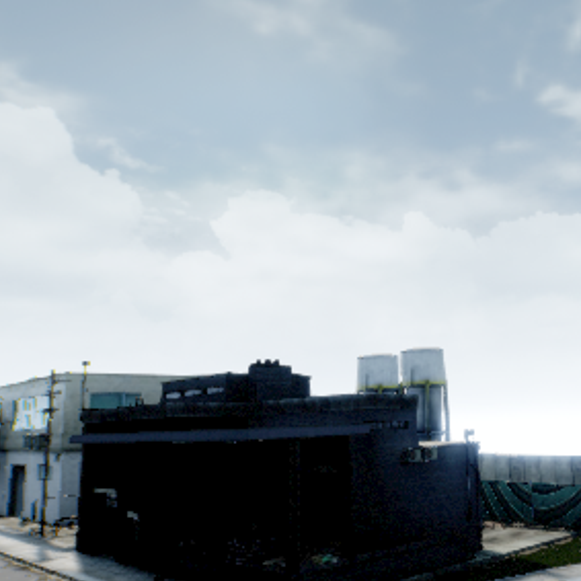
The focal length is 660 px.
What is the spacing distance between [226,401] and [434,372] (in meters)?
30.9

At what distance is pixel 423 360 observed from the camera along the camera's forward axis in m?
59.3

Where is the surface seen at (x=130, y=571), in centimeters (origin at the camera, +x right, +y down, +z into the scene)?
(-653, 1245, 3042)

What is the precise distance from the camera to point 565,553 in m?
27.2

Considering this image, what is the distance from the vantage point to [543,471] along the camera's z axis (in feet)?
134

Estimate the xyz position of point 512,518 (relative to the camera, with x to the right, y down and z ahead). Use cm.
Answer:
(1277, 1318, 3539)

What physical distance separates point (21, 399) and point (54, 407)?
507 inches

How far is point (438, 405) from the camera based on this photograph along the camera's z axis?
5935 centimetres

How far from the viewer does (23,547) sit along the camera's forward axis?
39.4 m

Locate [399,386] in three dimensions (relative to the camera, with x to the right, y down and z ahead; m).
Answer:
(11.52, 10.16, 65.24)

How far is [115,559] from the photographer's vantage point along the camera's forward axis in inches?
1293

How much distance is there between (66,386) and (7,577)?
16812 mm

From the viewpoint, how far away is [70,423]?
47364 mm

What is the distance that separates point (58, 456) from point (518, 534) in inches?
1200

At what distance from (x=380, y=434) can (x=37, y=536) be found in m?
26.1

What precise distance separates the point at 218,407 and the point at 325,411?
6187 millimetres

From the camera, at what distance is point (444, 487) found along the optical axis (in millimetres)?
28528

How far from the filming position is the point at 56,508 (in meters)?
46.7
